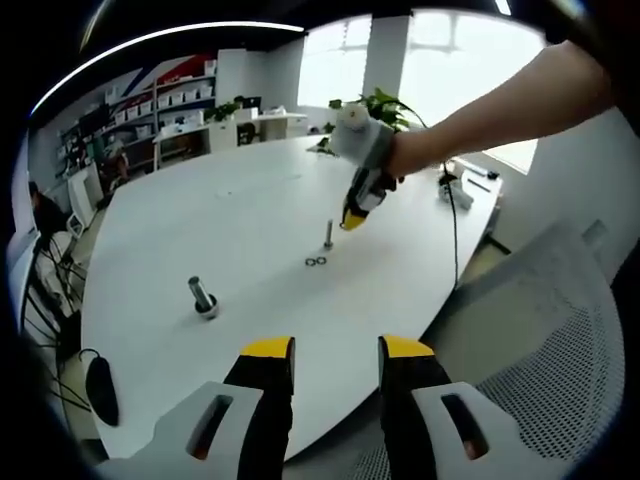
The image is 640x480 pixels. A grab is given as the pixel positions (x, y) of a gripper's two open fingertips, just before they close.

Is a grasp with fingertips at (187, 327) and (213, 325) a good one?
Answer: No

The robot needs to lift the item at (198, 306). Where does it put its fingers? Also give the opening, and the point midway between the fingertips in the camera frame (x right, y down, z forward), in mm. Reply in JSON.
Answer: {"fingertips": [[190, 301], [212, 290]], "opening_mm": 38, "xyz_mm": [-182, 70, 244]}

